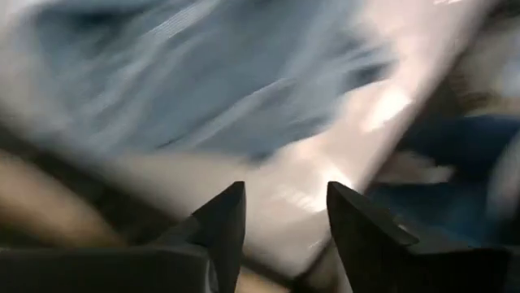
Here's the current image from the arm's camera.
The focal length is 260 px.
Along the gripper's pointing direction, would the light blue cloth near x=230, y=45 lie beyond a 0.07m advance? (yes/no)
yes
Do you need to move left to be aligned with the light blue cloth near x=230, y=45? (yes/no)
yes
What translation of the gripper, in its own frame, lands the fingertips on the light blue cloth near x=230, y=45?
left by 0.036m, up by 0.062m, forward by 0.126m
